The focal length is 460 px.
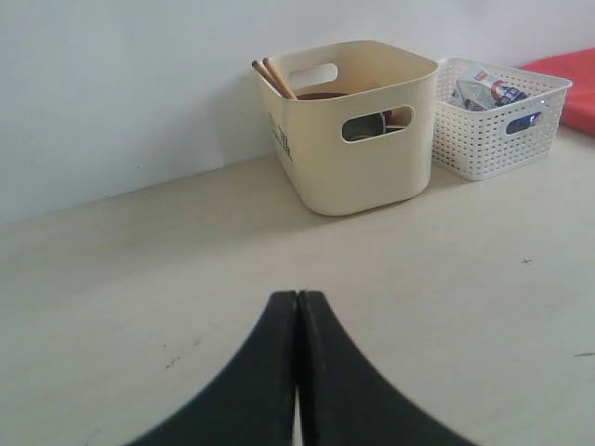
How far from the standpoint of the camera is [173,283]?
1.492ft

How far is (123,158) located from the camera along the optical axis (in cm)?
63.2

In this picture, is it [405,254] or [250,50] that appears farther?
[250,50]

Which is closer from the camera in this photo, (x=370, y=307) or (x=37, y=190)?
(x=370, y=307)

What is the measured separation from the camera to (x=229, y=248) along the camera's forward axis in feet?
1.619

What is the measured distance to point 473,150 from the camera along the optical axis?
522 millimetres

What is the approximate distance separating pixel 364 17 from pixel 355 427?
2.180 ft

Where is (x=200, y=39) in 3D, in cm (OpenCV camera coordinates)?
(-12.3, -21.0, 59.2)

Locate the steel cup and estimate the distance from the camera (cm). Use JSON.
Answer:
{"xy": [373, 125], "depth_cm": 49.9}

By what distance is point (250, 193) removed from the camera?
59.9cm

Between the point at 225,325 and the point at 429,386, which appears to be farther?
the point at 225,325

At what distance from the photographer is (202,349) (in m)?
0.373

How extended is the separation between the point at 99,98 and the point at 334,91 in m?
0.322

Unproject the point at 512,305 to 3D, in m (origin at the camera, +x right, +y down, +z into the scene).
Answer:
(0.172, 0.082, 0.367)

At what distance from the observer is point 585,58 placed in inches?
30.99

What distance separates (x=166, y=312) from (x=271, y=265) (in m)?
0.108

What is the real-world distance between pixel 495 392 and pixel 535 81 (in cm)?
41.3

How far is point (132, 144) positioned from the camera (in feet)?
2.056
